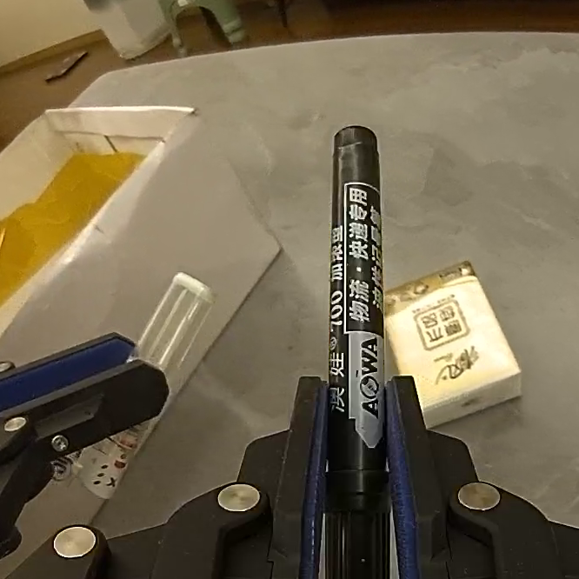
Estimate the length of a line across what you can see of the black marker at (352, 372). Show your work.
True span: about 1.2 cm
Opposite edges: (329, 372), (382, 372)
Span in pixels = 382 - 329 = 53 px
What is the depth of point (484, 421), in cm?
24.2
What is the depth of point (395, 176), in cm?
38.0
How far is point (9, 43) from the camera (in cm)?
327.8
